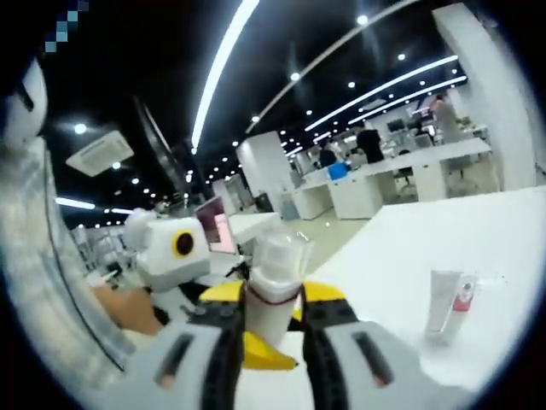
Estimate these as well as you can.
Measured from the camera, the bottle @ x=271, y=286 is 9.3 centimetres away.
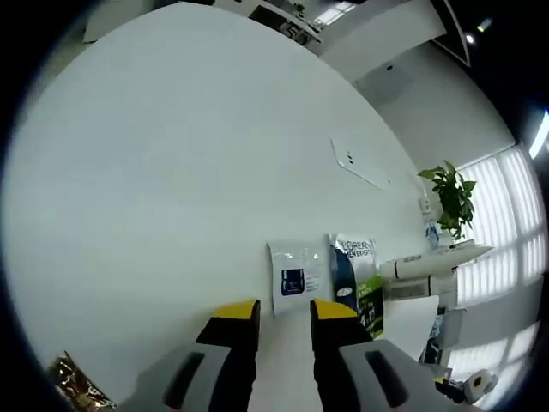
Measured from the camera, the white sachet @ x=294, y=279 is 14.2 centimetres away.
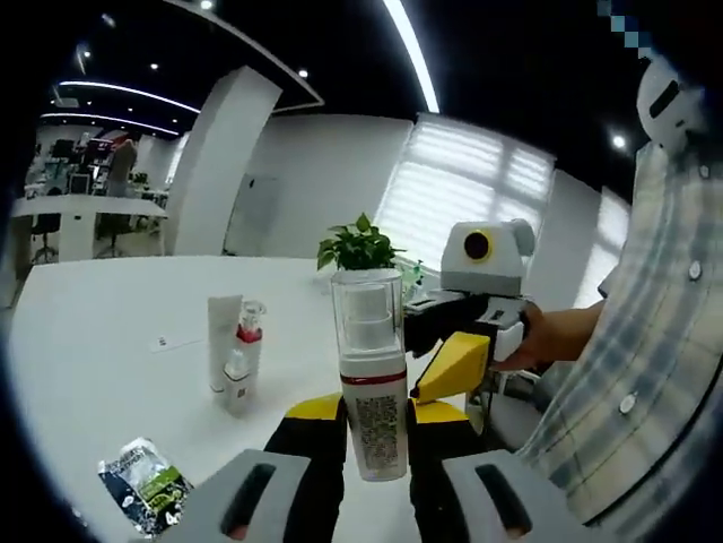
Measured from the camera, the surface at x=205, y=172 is 185.9 centimetres away.
